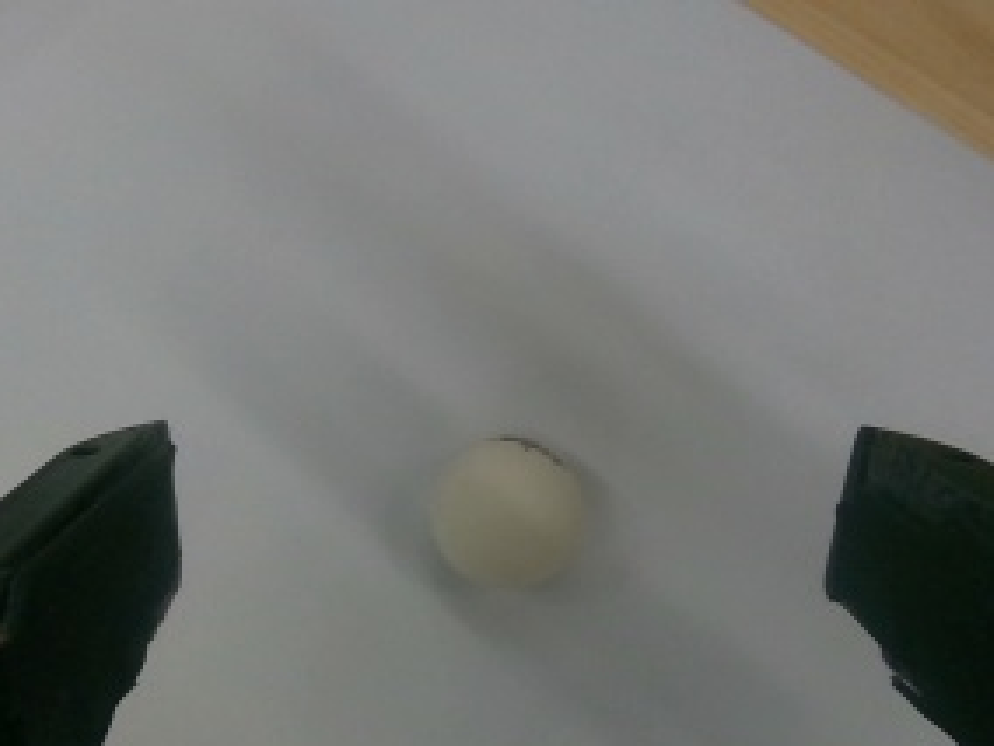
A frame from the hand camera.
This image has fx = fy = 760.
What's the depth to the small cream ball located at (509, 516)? 0.186 meters.
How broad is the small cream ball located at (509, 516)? 0.040 meters.
